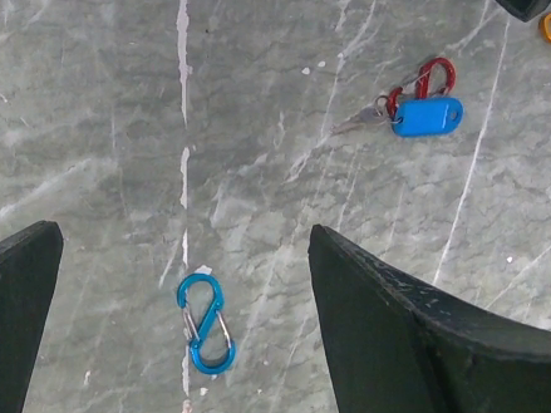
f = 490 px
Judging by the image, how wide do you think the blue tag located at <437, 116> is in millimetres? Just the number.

21

